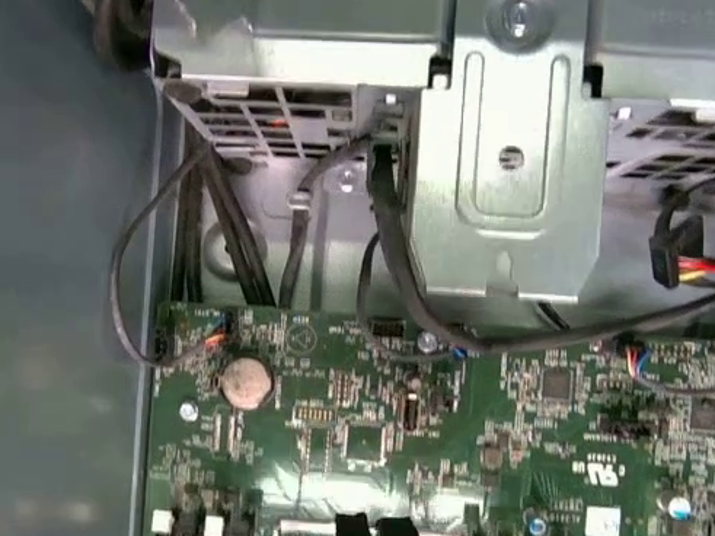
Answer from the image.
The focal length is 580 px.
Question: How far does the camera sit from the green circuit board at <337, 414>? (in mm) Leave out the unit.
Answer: 229

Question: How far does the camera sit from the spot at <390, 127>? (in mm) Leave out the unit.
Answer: 183

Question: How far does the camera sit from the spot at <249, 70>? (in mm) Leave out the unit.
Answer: 156

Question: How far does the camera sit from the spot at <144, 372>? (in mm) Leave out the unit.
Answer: 223

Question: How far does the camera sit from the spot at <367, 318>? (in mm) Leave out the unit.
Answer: 230

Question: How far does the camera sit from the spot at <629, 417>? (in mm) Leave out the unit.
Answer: 229

